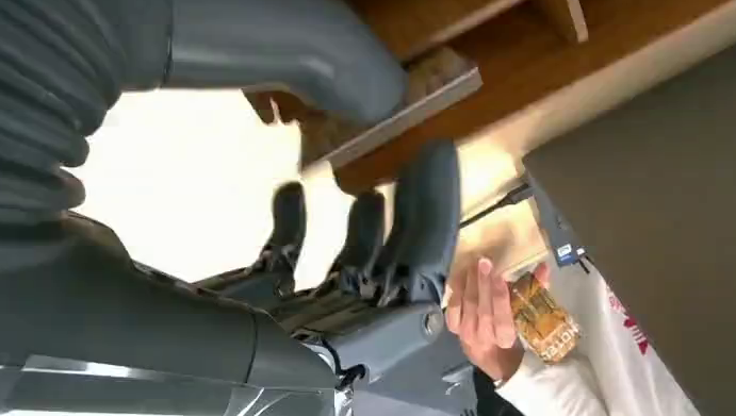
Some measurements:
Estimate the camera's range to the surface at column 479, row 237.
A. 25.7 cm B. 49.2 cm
B. 49.2 cm
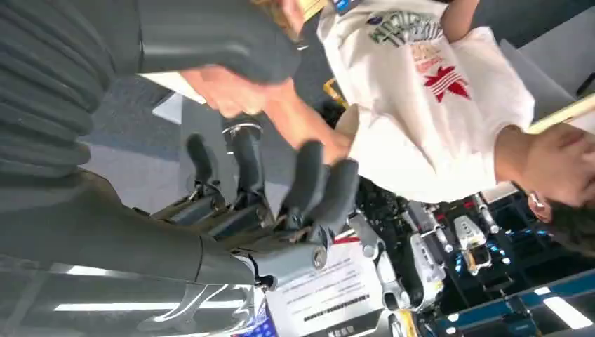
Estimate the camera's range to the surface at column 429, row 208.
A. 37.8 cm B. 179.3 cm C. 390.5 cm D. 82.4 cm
C. 390.5 cm
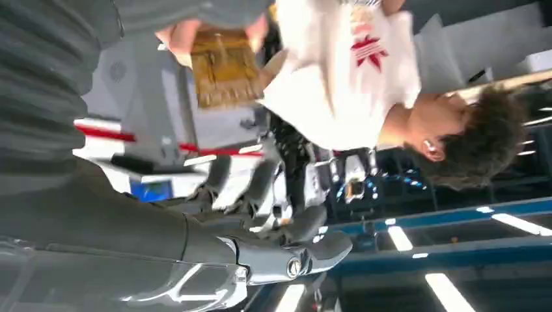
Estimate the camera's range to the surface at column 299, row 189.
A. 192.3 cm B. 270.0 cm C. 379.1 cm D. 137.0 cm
A. 192.3 cm
